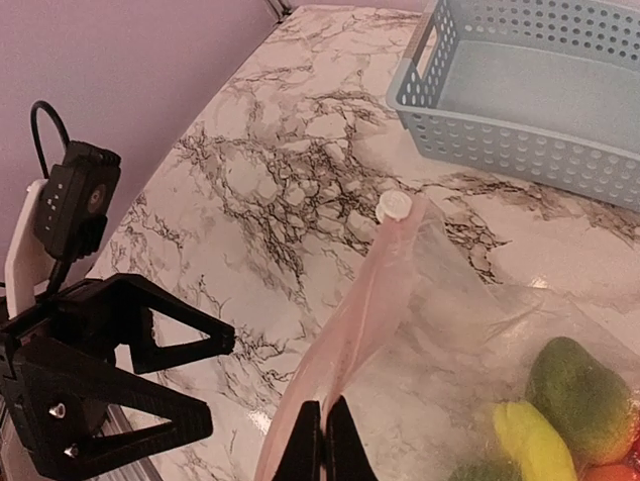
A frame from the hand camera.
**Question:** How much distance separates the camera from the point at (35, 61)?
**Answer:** The image puts the point at (35, 61) at a depth of 36 centimetres.

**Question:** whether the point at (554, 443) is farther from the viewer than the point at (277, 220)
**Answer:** no

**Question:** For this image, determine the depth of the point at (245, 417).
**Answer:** The z-distance from the camera to the point at (245, 417) is 31 centimetres.

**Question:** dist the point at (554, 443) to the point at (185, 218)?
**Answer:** The 3D distance between the point at (554, 443) and the point at (185, 218) comes to 47 centimetres.

